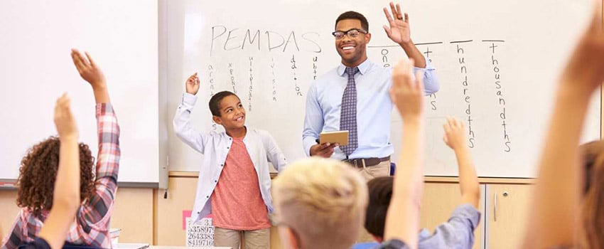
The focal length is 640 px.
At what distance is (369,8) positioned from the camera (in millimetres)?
3742

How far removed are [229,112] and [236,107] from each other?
0.05 m

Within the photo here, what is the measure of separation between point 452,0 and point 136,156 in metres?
2.11

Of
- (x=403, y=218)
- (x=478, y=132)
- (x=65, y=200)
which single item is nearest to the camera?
(x=403, y=218)

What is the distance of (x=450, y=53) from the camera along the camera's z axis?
3625mm

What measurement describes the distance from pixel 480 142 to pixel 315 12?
122cm

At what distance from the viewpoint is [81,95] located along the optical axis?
13.4 ft

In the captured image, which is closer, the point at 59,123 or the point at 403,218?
the point at 403,218

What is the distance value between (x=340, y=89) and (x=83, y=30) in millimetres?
1713

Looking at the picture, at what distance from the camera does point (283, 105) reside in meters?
3.88

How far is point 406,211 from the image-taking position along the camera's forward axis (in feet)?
3.81

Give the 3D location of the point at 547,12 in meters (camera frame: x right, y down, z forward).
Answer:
(1.34, -0.61, 3.51)

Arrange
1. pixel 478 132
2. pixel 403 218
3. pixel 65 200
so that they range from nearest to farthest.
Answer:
pixel 403 218
pixel 65 200
pixel 478 132

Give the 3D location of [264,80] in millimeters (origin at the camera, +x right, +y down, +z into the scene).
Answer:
(-225, -268, 3887)

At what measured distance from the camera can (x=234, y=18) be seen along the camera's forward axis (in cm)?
392

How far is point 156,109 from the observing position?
396 centimetres

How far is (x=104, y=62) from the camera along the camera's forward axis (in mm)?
4023

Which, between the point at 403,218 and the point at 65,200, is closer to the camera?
the point at 403,218

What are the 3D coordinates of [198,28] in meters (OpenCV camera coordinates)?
(-0.64, -0.59, 3.97)

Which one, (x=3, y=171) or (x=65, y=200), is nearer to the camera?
(x=65, y=200)

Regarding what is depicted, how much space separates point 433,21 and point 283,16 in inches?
34.8

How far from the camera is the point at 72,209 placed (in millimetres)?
1513

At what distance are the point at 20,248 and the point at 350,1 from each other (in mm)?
2559
